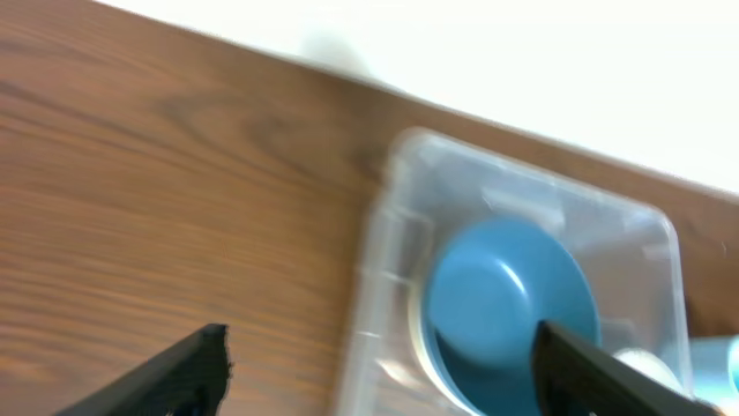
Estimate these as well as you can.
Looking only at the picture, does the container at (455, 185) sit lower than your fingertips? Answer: no
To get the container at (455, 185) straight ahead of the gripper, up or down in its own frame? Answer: down
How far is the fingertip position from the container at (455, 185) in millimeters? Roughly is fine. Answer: 242 mm
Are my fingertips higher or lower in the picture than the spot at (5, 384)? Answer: higher
